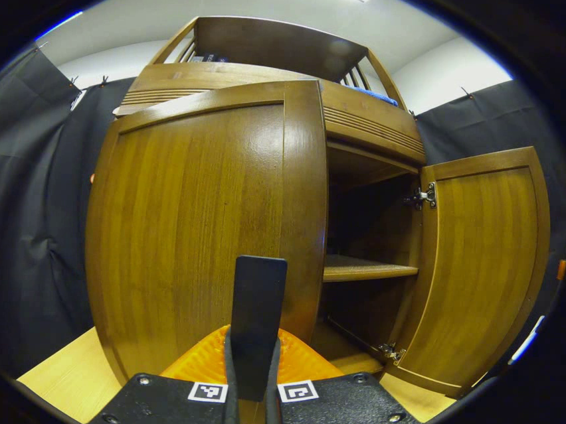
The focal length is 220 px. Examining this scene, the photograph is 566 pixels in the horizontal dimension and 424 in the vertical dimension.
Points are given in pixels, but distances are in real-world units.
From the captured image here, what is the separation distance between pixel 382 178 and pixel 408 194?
0.278 ft

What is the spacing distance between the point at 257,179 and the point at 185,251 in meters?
0.092

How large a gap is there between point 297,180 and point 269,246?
0.060 meters

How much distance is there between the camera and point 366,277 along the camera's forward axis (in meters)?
0.311

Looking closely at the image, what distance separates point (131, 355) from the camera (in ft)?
0.503

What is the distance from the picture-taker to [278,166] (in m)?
0.163

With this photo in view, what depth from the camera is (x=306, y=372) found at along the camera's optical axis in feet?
0.242

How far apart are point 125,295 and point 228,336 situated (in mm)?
150

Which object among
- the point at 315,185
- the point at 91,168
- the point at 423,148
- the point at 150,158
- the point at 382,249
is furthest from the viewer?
the point at 91,168

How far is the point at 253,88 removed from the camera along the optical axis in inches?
6.90

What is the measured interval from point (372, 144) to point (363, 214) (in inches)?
11.35

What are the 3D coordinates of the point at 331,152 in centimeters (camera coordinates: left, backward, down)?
(-8.5, -34.2, -11.4)

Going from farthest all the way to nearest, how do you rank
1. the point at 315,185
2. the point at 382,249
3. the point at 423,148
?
1. the point at 382,249
2. the point at 423,148
3. the point at 315,185

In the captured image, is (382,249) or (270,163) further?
(382,249)

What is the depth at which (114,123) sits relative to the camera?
0.199m

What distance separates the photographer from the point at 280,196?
0.159 meters

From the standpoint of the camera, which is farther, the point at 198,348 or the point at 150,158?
the point at 150,158

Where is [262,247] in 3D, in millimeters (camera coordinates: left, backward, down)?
(15, -156, 30)

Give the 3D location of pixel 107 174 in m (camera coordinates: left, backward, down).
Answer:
(0.206, -0.188, -0.056)

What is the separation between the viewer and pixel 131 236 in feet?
0.569

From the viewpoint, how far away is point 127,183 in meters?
0.183

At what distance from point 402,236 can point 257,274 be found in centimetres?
41.6

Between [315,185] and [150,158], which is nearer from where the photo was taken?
[315,185]
